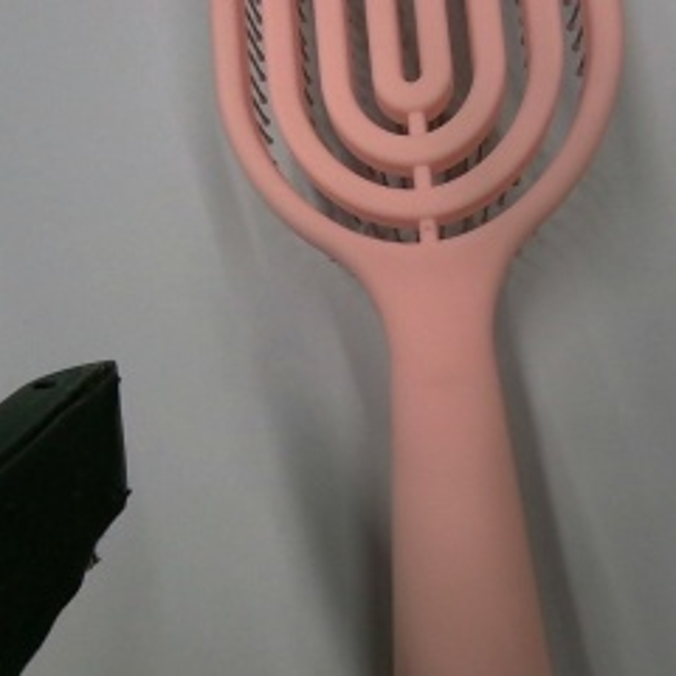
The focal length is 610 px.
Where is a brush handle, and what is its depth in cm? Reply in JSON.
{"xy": [466, 598], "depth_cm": 9.6}
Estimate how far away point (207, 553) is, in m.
0.14
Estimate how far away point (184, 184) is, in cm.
14.8
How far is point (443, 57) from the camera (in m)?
0.12
